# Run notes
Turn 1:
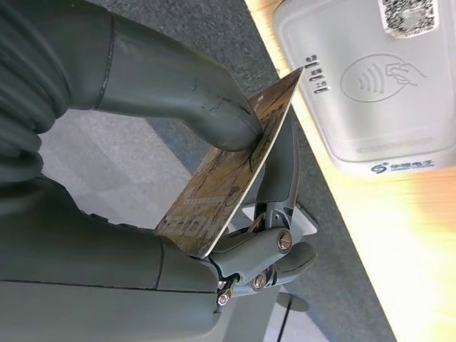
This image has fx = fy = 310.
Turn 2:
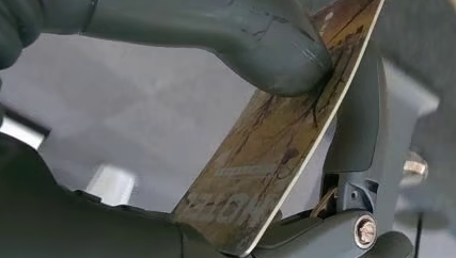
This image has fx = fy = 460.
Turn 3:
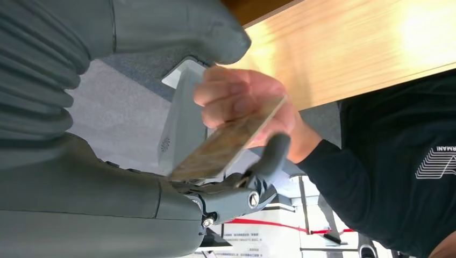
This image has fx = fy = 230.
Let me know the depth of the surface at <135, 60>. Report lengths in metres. 1.426m
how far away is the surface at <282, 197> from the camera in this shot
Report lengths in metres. 4.906m
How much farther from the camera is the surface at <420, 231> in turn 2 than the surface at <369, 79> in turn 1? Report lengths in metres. 2.118m
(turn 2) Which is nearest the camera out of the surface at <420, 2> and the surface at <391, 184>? the surface at <420, 2>
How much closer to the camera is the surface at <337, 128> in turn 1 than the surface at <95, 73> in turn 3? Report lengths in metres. 1.354m
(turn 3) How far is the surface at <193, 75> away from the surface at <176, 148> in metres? 0.498m
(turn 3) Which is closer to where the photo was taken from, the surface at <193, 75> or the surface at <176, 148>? the surface at <176, 148>
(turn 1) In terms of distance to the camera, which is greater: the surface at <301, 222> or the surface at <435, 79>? the surface at <301, 222>
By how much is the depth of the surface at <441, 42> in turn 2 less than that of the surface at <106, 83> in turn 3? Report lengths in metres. 0.453m
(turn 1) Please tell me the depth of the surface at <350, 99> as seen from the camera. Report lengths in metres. 0.169m
